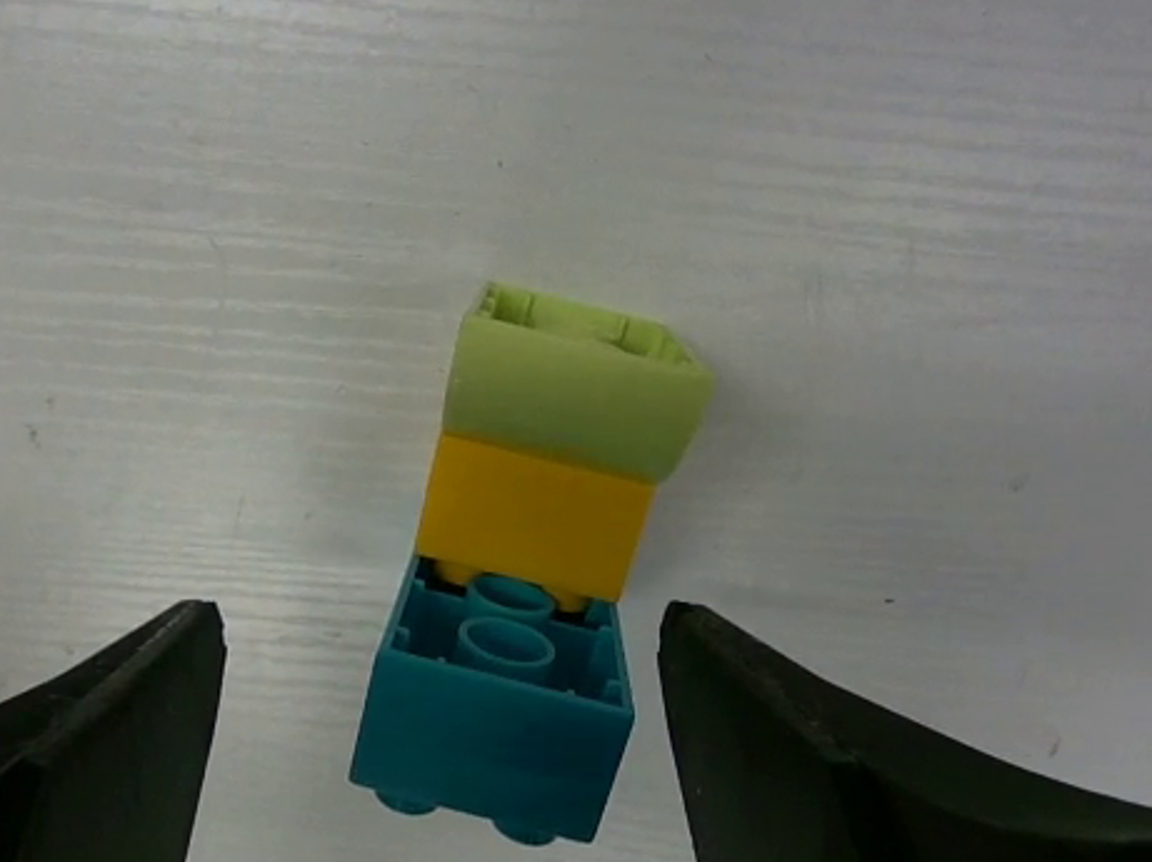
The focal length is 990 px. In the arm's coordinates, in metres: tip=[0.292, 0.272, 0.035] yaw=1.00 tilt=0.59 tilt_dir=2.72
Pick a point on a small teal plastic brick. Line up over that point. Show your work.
Small teal plastic brick: pixel (498, 715)
Spot straight below the gripper: (436, 626)
Error right in the image ≈ 0.011 m
Error up in the image ≈ 0.002 m
Image right, in the arm's axes = (cos(yaw), sin(yaw)) = (cos(1.00), sin(1.00)) = (0.540, 0.841)
Image up, in the arm's axes = (-sin(yaw), cos(yaw)) = (-0.841, 0.540)
Move = error right × image right + error up × image up = 0.011 × (0.540, 0.841) + 0.002 × (-0.841, 0.540) = (0.004, 0.010) m
Target = tip + move = (0.292, 0.272) + (0.004, 0.010) = (0.296, 0.282) m
Distance to move = √(0.004² + 0.010²) = 0.011 m
Lined up before the move (within 0.02 m)? 0.011 < 0.02, so yes
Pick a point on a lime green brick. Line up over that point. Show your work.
Lime green brick: pixel (571, 381)
Spot straight below the gripper: (436, 626)
Error right in the image ≈ 0.019 m
Error up in the image ≈ 0.039 m
Image right, in the arm's axes = (cos(yaw), sin(yaw)) = (cos(1.00), sin(1.00)) = (0.540, 0.841)
Image up, in the arm's axes = (-sin(yaw), cos(yaw)) = (-0.841, 0.540)
Move = error right × image right + error up × image up = 0.019 × (0.540, 0.841) + 0.039 × (-0.841, 0.540) = (-0.023, 0.037) m
Target = tip + move = (0.292, 0.272) + (-0.023, 0.037) = (0.269, 0.309) m
Distance to move = √((-0.023)² + 0.037²) = 0.044 m
Lined up before the move (within 0.02 m)? 0.044 ≥ 0.02, so no
